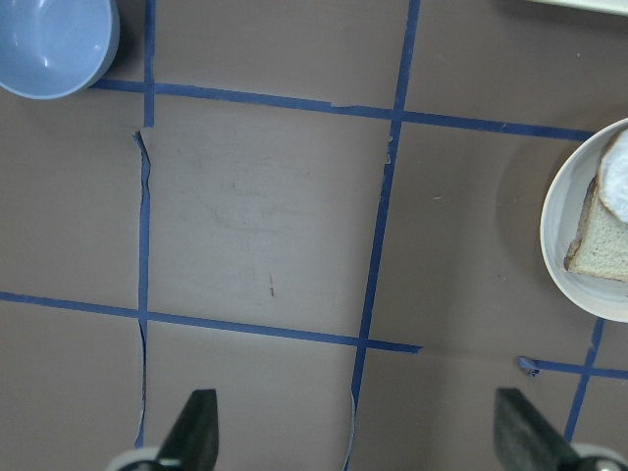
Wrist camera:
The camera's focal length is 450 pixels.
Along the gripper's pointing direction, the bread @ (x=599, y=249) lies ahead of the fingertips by 10.9 in.
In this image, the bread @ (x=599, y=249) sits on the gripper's right.
